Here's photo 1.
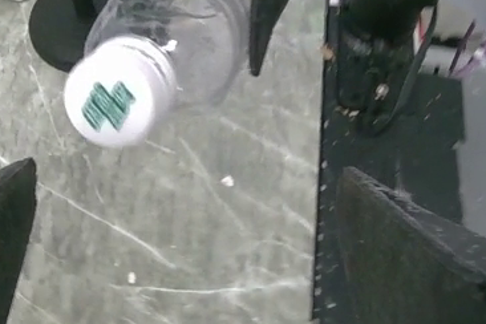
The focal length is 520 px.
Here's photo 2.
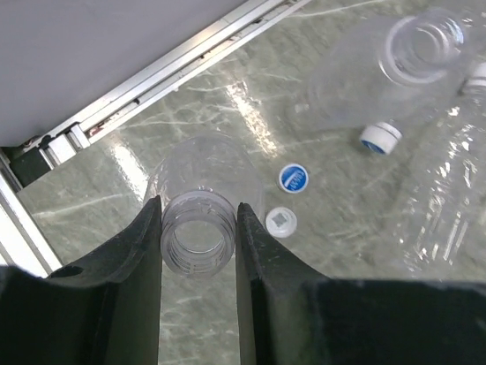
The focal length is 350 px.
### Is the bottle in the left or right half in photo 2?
right

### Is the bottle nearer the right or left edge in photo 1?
left

